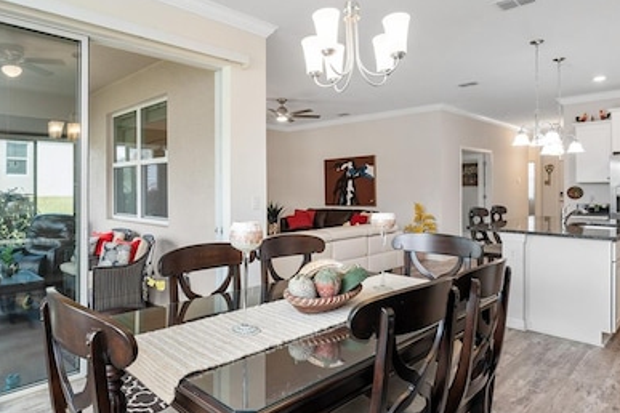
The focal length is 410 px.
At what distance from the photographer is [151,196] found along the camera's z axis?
4.71 meters

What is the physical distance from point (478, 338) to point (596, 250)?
2402 mm

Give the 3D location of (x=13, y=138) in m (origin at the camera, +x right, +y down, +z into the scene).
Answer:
(-1.75, -0.40, 2.21)

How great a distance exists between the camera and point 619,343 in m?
3.69

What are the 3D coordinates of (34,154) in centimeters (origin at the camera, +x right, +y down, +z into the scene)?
(-168, -32, 230)

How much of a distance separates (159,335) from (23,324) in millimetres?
1547

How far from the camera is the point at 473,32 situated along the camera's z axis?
3853 millimetres

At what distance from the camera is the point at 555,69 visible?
5.19 meters

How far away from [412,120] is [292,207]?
3281mm

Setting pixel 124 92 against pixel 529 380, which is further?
pixel 124 92

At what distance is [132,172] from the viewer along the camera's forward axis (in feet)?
16.4

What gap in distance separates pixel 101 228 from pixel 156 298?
64.4 inches

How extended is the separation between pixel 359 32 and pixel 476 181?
20.5 ft

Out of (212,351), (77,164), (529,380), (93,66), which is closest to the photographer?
(212,351)

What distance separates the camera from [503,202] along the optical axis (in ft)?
30.7

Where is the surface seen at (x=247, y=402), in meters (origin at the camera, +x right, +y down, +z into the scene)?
(-0.17, 0.49, 1.06)

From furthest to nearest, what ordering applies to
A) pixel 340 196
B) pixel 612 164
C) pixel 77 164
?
pixel 340 196
pixel 612 164
pixel 77 164

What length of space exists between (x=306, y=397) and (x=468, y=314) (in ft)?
2.15

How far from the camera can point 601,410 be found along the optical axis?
2647 millimetres

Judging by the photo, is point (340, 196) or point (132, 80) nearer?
point (132, 80)

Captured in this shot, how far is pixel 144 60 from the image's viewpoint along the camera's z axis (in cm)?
428

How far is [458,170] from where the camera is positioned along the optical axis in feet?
25.4

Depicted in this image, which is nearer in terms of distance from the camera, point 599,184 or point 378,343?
point 378,343
